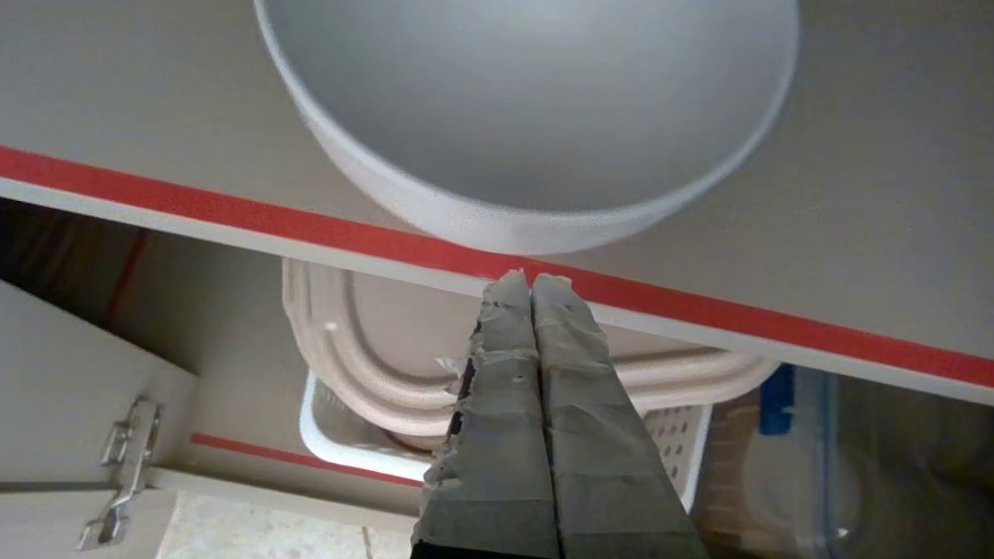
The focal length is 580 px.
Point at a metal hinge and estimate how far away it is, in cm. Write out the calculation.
Location: (126, 456)
Endpoints: (102, 546), (143, 397)
Size in pixels = √((143 − 102)² + (546 − 397)²) = 155 px
Real size ≈ 11.5 cm
Distance from the camera = focal length × real size ÷ size in pixels = 580 × 11.5 ÷ 155 = 43.0 cm
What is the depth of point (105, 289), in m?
0.567
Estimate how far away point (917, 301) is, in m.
0.186
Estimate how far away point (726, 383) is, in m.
0.268
